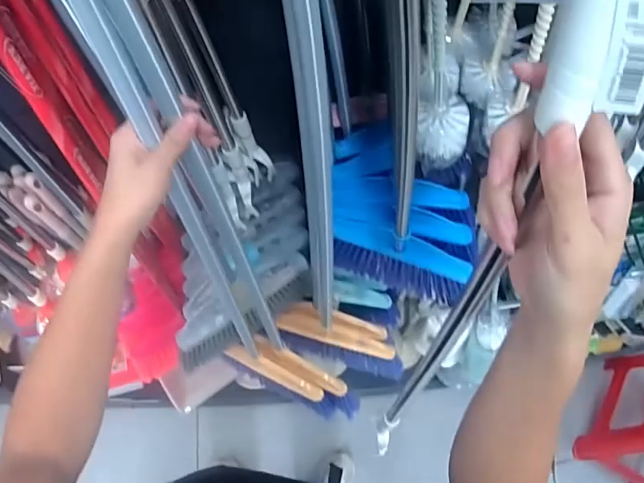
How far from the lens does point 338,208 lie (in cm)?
84.8

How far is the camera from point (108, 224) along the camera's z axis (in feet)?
1.323

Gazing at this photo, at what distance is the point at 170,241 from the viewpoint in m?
0.951

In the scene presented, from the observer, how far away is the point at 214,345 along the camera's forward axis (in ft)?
3.287

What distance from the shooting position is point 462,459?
39.8cm

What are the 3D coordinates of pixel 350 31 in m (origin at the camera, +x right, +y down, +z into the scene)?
(0.059, -0.318, 0.715)

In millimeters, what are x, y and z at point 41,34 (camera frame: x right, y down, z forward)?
(-298, -243, 457)

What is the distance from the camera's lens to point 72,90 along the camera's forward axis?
0.535 metres

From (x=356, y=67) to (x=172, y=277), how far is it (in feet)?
1.723

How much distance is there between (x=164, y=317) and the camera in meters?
0.962

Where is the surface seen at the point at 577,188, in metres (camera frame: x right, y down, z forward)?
(0.114, -0.023, 0.195)

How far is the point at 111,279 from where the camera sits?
0.414 m

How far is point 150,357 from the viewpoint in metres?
0.978

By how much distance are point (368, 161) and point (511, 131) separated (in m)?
0.633

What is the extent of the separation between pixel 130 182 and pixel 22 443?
0.262 metres
